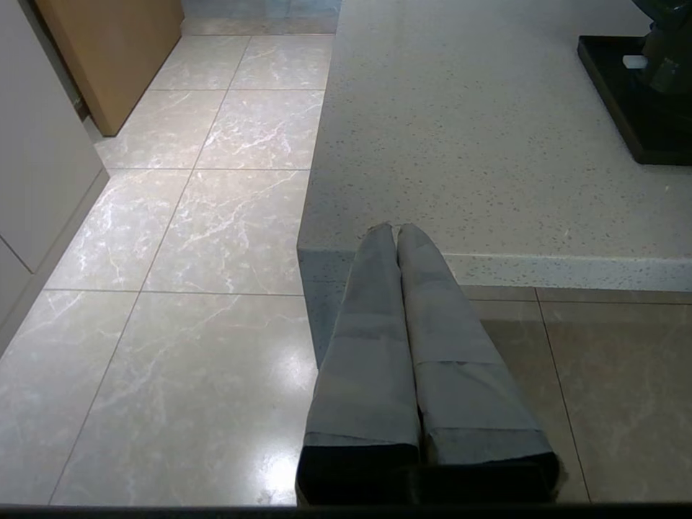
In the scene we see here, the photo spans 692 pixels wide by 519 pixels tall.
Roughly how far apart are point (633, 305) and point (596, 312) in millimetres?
117

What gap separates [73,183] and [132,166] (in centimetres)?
31.0

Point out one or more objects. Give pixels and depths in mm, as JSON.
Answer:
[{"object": "tiled floor", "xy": [181, 216], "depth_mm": 1651}]

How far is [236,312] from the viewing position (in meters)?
1.364

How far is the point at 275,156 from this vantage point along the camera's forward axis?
187.1cm

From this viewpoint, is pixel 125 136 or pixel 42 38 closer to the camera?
pixel 42 38

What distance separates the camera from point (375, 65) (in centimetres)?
58.1

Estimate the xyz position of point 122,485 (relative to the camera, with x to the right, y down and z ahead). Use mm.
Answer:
(-512, 517, 1058)

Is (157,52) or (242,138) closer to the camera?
(242,138)

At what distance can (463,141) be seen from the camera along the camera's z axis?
0.471 metres

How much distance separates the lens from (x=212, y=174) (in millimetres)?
1814

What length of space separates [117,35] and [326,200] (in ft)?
6.580

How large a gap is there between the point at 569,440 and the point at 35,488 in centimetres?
124.7

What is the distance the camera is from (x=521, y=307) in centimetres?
133.9

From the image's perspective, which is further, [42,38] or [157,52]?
[157,52]

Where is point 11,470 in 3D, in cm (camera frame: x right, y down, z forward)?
(-78.4, 49.5, 108.9)

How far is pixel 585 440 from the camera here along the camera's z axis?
3.587 ft

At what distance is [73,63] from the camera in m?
1.730
